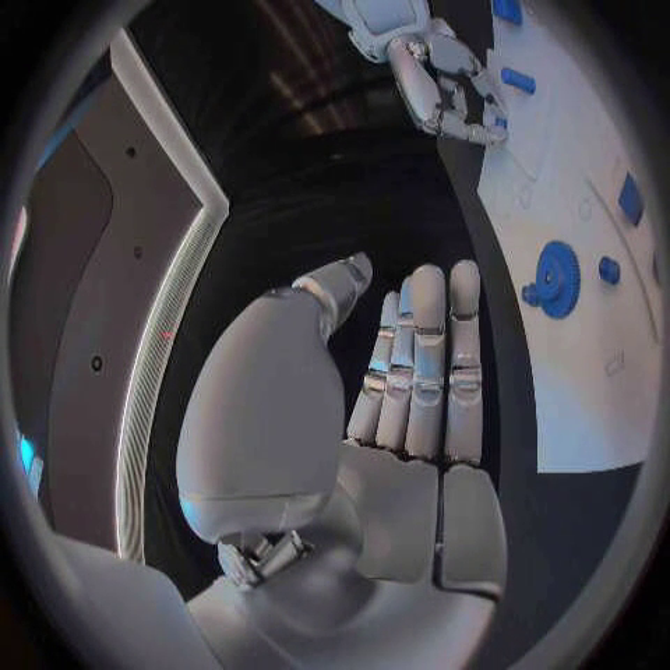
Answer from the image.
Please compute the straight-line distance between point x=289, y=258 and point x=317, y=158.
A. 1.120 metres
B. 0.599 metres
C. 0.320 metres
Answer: B.
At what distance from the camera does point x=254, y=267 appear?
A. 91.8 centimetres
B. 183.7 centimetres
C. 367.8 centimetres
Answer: A.
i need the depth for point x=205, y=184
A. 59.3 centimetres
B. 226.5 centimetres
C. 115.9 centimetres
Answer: C.
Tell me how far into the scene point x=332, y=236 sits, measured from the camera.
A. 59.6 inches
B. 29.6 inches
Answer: B.
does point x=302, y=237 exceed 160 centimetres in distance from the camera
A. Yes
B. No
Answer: B.
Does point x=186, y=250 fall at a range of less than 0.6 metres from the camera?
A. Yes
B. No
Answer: B.
